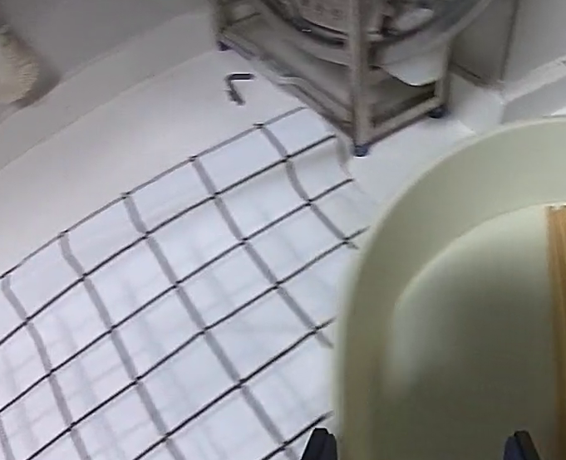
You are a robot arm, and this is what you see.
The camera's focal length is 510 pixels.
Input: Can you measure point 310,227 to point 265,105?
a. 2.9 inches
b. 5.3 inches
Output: b
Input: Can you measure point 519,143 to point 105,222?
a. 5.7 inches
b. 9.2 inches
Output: b
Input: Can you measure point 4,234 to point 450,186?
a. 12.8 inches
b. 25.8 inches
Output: a
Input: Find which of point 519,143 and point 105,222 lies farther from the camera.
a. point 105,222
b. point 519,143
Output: a
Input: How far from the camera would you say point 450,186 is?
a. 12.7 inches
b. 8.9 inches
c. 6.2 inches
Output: b
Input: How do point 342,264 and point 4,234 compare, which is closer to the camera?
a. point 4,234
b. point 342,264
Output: b
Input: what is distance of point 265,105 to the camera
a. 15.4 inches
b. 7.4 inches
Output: a
